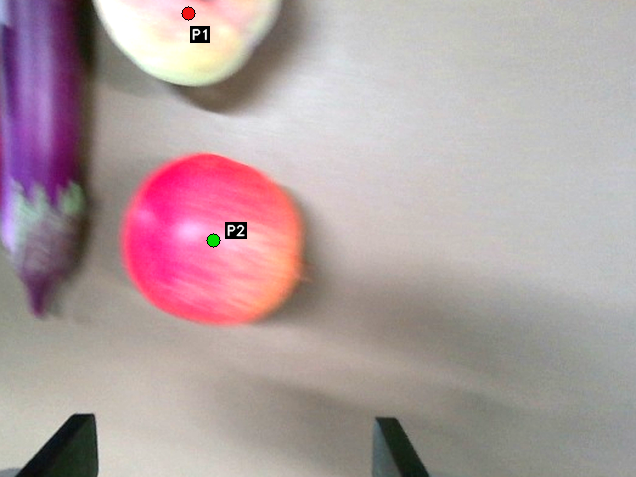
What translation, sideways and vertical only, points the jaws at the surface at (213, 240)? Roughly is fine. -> left by 1 cm, up by 6 cm
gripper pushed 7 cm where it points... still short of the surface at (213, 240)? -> no
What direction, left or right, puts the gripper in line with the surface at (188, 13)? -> left
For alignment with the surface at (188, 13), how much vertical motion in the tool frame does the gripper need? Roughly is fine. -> up by 15 cm
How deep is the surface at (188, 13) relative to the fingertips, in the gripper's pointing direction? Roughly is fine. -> 4 cm
